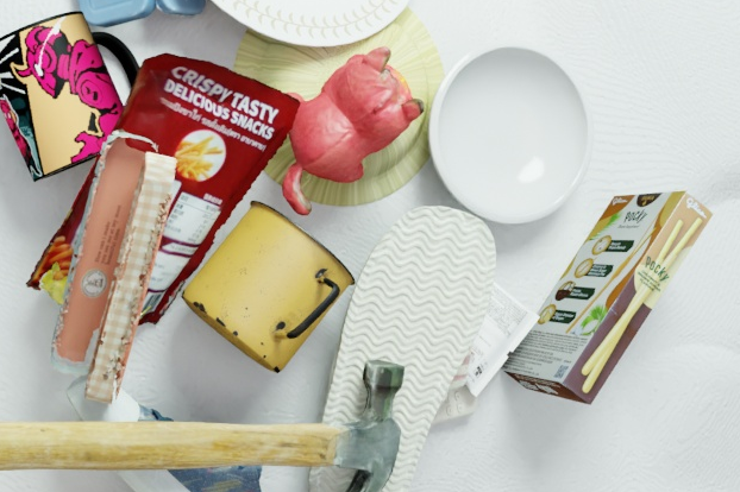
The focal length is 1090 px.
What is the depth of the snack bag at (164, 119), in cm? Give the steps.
Edge pixels: (190, 58), (61, 302)
True span ≈ 19.7 cm
Span in pixels = √((190 − 61)² + (302 − 58)²) = 276 px
Distance = focal length × true span / span in pixels = 1090 × 19.7 / 276 = 77.8 cm
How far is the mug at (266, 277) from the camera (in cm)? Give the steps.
Edge pixels: (308, 234), (226, 340)
True span ≈ 10.0 cm
Span in pixels = √((308 − 226)² + (340 − 234)²) = 134 px
Distance = focal length × true span / span in pixels = 1090 × 10.0 / 134 = 81.3 cm
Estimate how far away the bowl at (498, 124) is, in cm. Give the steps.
Edge pixels: (508, 47), (508, 224)
True span ≈ 14.7 cm
Span in pixels = 224 − 47 = 177 px
Distance = focal length × true span / span in pixels = 1090 × 14.7 / 177 = 90.5 cm
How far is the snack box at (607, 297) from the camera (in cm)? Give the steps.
Edge pixels: (673, 191), (541, 393)
True span ≈ 20.0 cm
Span in pixels = √((673 − 541)² + (393 − 191)²) = 241 px
Distance = focal length × true span / span in pixels = 1090 × 20.0 / 241 = 90.5 cm
